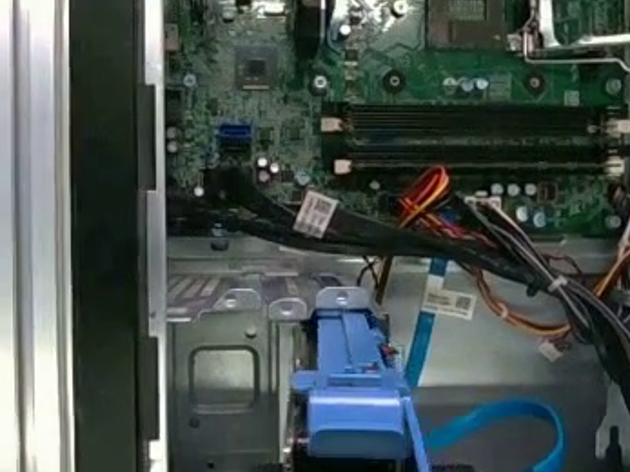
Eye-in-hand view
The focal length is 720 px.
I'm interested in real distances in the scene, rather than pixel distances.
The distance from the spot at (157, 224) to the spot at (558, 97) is 0.249 m.
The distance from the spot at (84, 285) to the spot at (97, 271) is 0.006 m.
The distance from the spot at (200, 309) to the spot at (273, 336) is 0.159 m.
